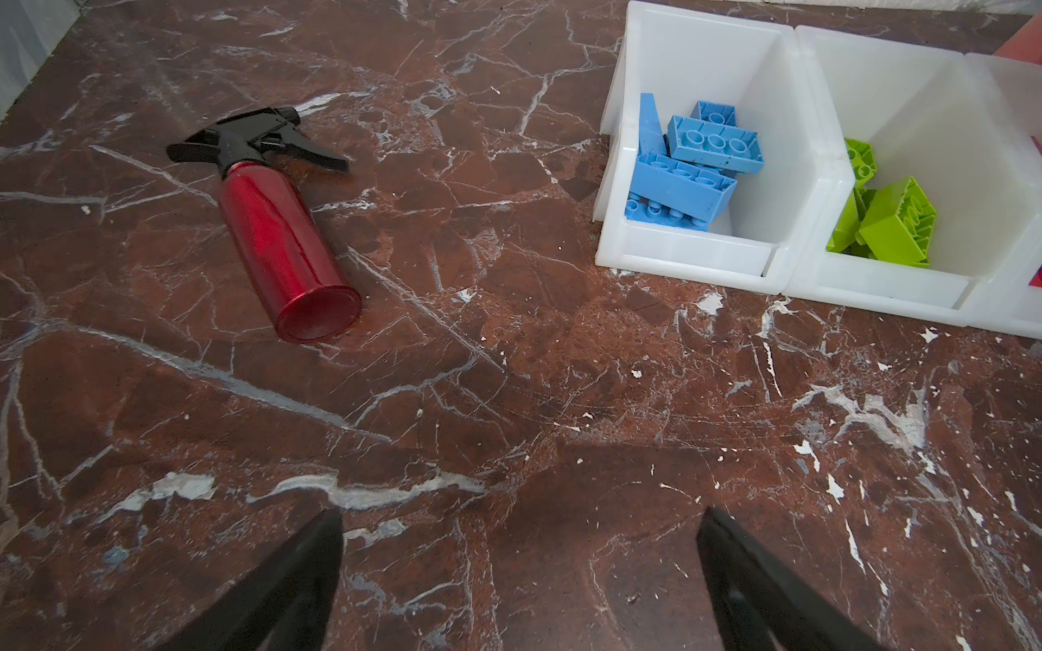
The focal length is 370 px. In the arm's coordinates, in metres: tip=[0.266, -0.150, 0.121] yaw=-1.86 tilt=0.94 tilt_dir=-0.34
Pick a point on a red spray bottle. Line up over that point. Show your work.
Red spray bottle: at (309, 299)
Spot straight below the gripper: (500, 529)
Error right in the picture: about -0.107 m
Error up in the picture: about 0.104 m
Picture right, in the arm's axes = (cos(yaw), sin(yaw)) = (cos(-1.86), sin(-1.86)) = (-0.285, -0.958)
Picture up, in the arm's axes = (-sin(yaw), cos(yaw)) = (0.958, -0.285)
Move = error right * picture right + error up * picture up = -0.107 * (-0.285, -0.958) + 0.104 * (0.958, -0.285) = (0.130, 0.073) m
New position = tip + move = (0.266, -0.150) + (0.130, 0.073) = (0.396, -0.077) m
Distance to move = sqrt(0.130^2 + 0.073^2) = 0.149 m
Lined up to begin with (within 0.02 m)? 0.149 >= 0.02, so no
